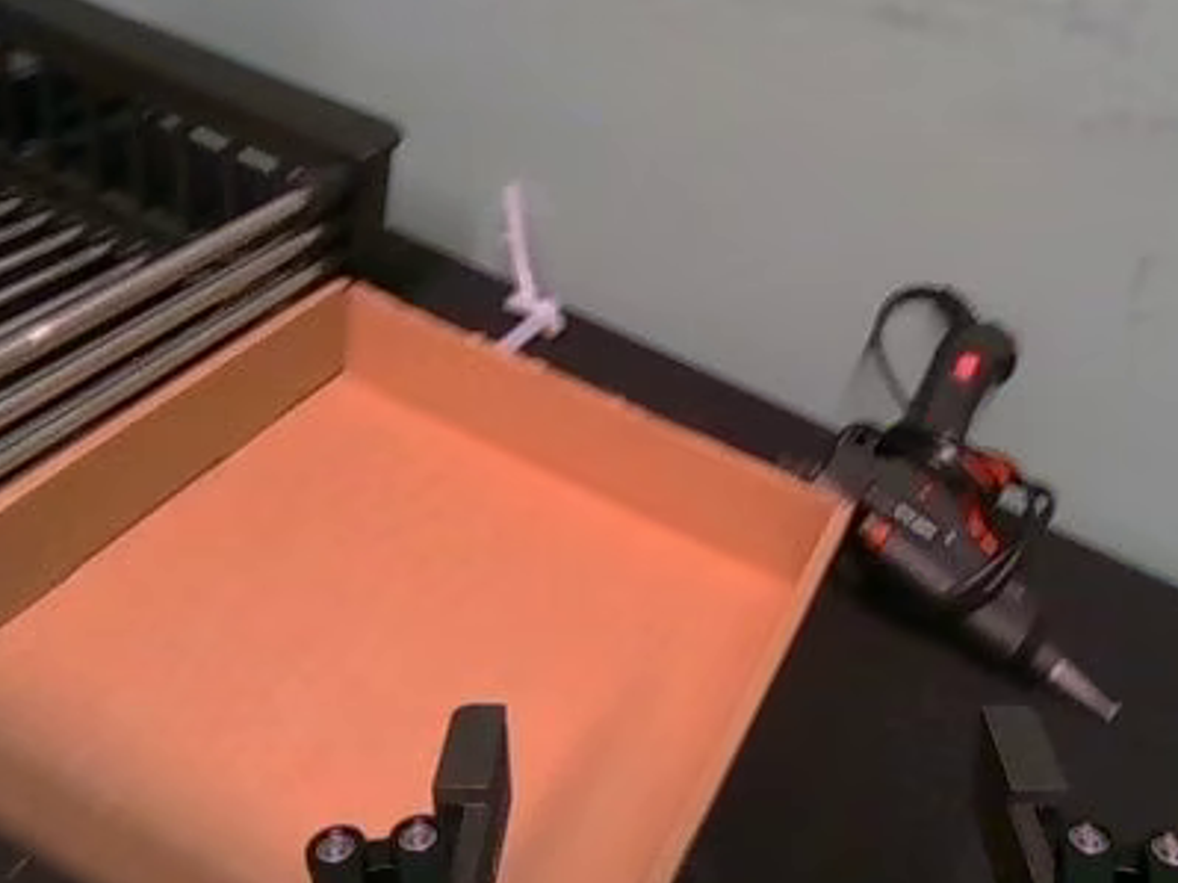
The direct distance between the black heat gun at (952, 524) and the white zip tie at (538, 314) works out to 7.6 inches.
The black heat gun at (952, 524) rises 2.7 inches from the table.
